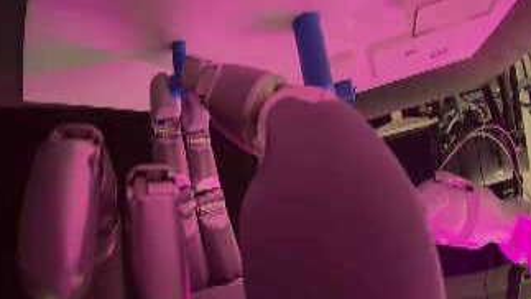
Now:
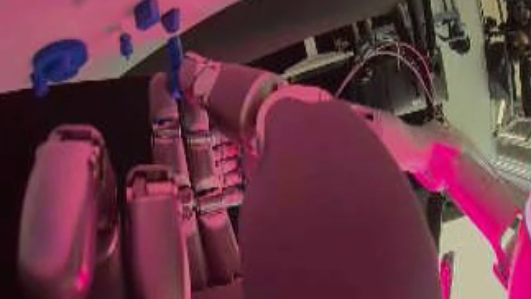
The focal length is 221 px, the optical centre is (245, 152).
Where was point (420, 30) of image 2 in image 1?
[508, 104]
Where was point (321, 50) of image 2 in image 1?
[406, 116]
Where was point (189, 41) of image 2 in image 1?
hidden
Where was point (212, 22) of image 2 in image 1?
[361, 95]
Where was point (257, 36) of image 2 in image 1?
[378, 107]
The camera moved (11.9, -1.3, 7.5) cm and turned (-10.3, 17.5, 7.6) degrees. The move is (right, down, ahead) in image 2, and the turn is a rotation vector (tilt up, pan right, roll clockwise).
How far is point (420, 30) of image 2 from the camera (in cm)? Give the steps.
Match in image 1: (508, 104)
Lens distortion: too large to triangulate
Depth by eye ≈ 43.9 cm
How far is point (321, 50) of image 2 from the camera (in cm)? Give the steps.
Match in image 1: (406, 116)
Lens distortion: too large to triangulate
Depth by eye ≈ 144.9 cm
